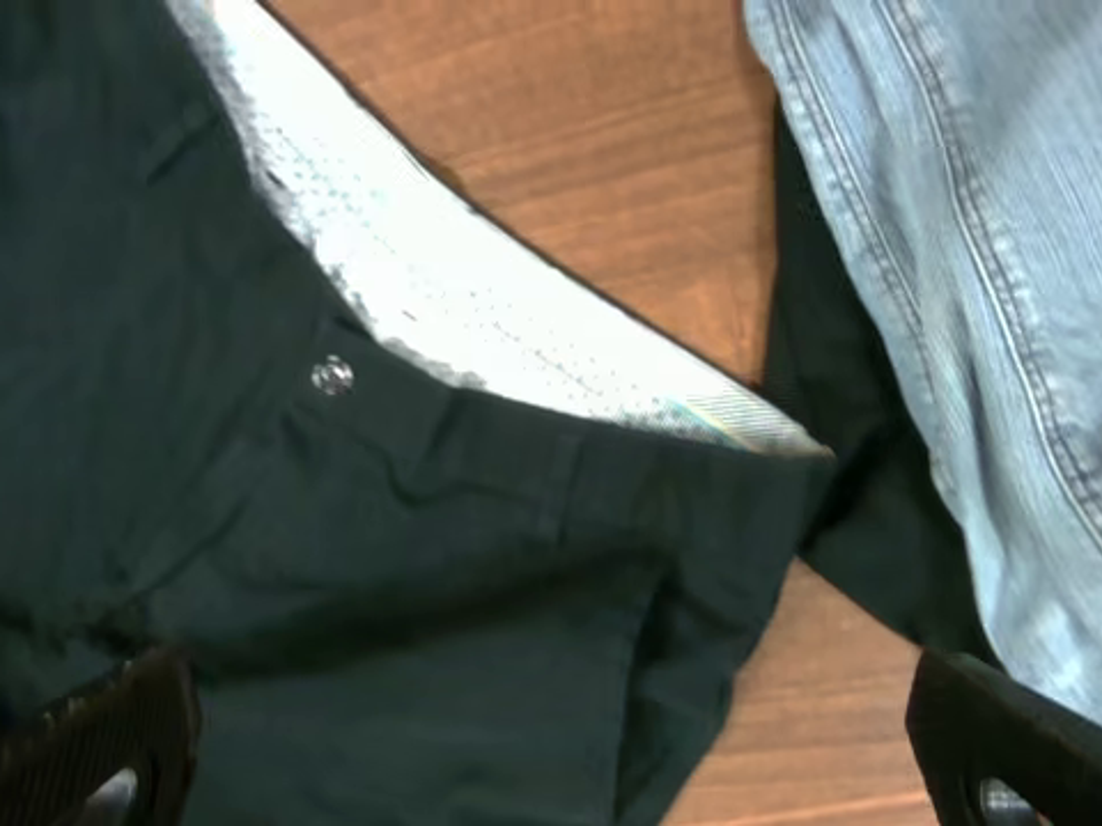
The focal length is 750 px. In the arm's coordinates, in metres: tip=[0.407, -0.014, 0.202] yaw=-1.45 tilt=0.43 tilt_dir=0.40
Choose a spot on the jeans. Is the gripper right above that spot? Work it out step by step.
Jeans: pixel (1084, 299)
Where the gripper would land: (636, 487)
Offset right in the picture ≈ 0.143 m
Offset up in the picture ≈ 0.067 m
Picture right, in the arm's axes = (cos(yaw), sin(yaw)) = (cos(-1.45), sin(-1.45)) = (0.121, -0.993)
Picture up, in the arm's axes = (-sin(yaw), cos(yaw)) = (0.993, 0.121)
Move = offset right × picture right + offset up × picture up = 0.143 × (0.121, -0.993) + 0.067 × (0.993, 0.121) = (0.084, -0.134) m
New position = tip + move = (0.407, -0.014) + (0.084, -0.134) = (0.491, -0.148) m
Distance to move = √(0.084² + (-0.134)²) = 0.158 m
Lined up (within 0.02 m)? 0.158 ≥ 0.02, so no
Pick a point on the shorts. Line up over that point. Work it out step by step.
Shorts: pixel (187, 460)
Where the gripper would land: (636, 487)
Offset right in the picture ≈ -0.202 m
Offset up in the picture ≈ 0.007 m
Picture right, in the arm's axes = (cos(yaw), sin(yaw)) = (cos(-1.45), sin(-1.45)) = (0.121, -0.993)
Picture up, in the arm's axes = (-sin(yaw), cos(yaw)) = (0.993, 0.121)
Move = offset right × picture right + offset up × picture up = -0.202 × (0.121, -0.993) + 0.007 × (0.993, 0.121) = (-0.017, 0.201) m
New position = tip + move = (0.407, -0.014) + (-0.017, 0.201) = (0.390, 0.187) m
Distance to move = √((-0.017)² + 0.201²) = 0.202 m
Lined up already (within 0.02 m)? 0.202 ≥ 0.02, so no
